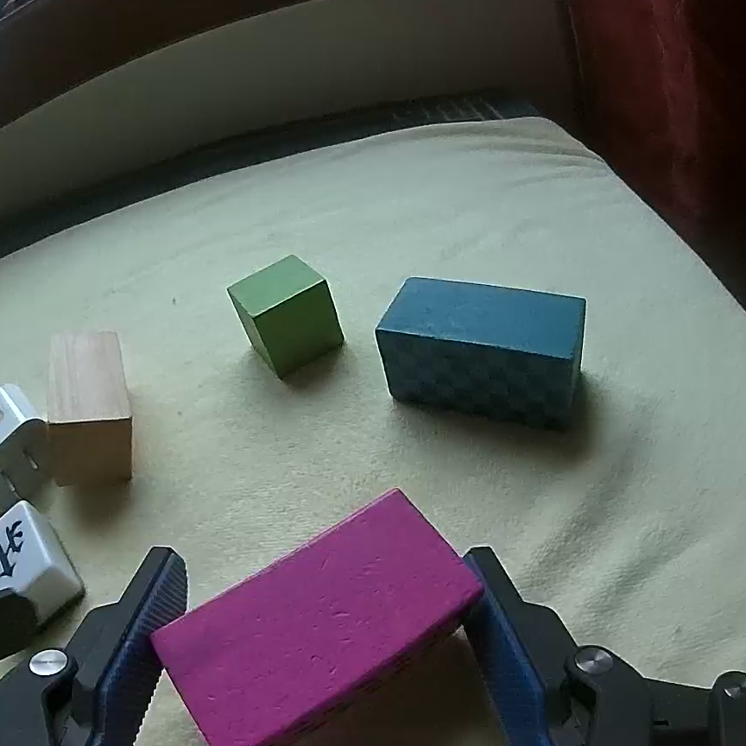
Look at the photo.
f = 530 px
1. Imagine walking toward the camera from a point far beyond both objects along its line of sight. Which would you reach first, the green cube @ <286, 310> or the pink block @ <276, 653>?
The green cube
2. If I tell someone to run a cable straight from the camera to one object, which needs more cable, the green cube @ <286, 310> or the pink block @ <276, 653>?
The green cube
3. Which half of the picture would contain the white cube @ <22, 555>, right or left, after a flip that keeps the top and bottom edges where they are?
Right
4. For the slowest grab of the white cube @ <22, 555>, should the gripper parked at the left or right edge of the picture be used?
Right
